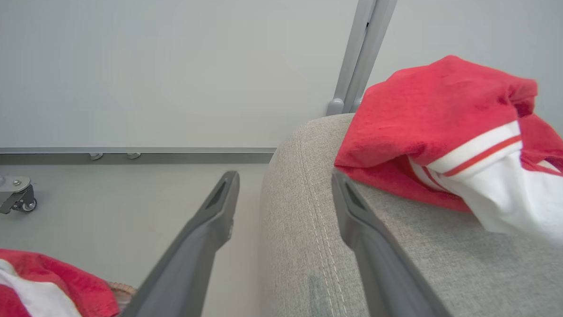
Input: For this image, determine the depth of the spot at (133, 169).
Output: about 650 millimeters
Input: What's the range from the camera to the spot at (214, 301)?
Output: about 426 millimeters
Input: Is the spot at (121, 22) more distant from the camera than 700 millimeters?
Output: no
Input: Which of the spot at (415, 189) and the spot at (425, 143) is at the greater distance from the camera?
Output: the spot at (415, 189)
